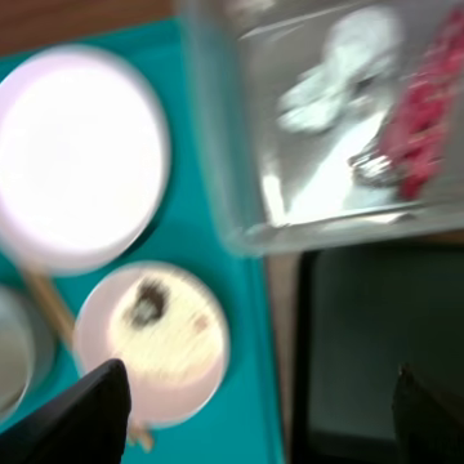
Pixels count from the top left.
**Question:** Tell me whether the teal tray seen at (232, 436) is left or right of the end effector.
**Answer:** left

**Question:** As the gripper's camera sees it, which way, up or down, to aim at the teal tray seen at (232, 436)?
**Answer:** down

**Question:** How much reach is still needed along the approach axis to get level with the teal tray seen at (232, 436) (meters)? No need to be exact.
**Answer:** roughly 0.18 m

